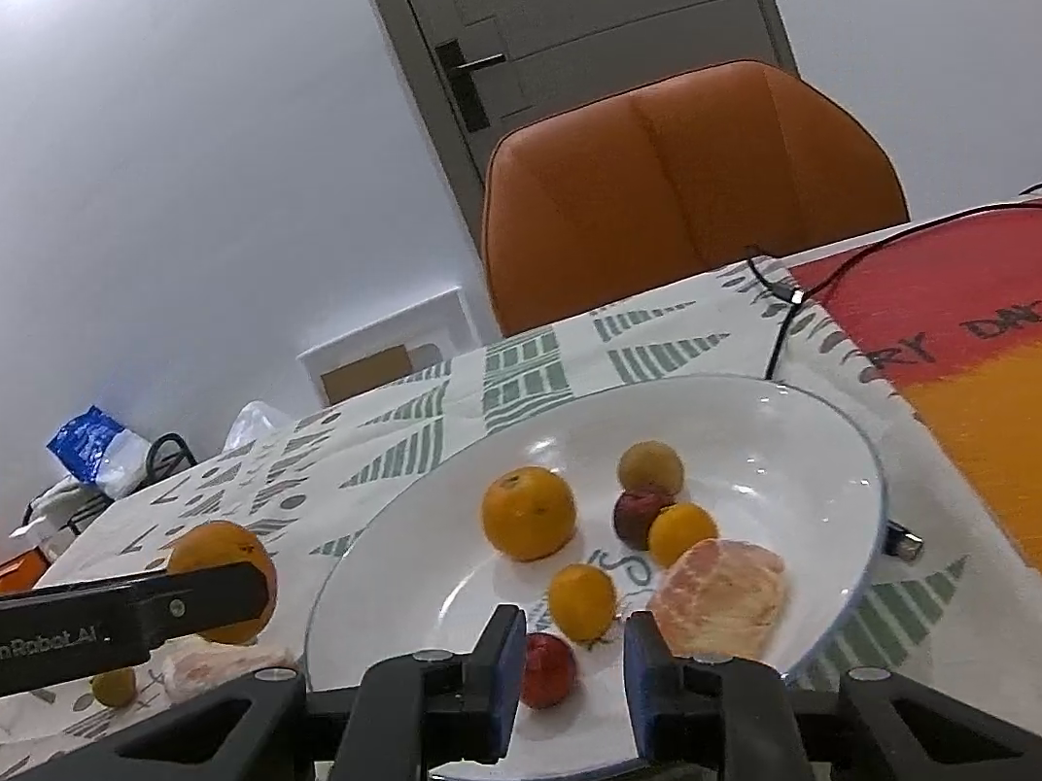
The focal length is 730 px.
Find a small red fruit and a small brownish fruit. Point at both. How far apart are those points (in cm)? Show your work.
Small red fruit: at (549, 662), depth ≈ 21.2 cm
Small brownish fruit: at (646, 464), depth ≈ 28.3 cm
Gap in the image plane ≈ 6.8 cm
Depth gap = 28.3 - 21.2 = 7.1 cm
Straight-line distance = √(gap in the image plane² + depth gap²) = √(6.8² + 7.1²) = 9.8 cm
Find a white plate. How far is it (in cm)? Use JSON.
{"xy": [786, 478], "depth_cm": 25.1}
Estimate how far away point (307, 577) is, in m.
0.342
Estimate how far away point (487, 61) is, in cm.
147.4
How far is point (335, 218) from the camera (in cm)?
162.1
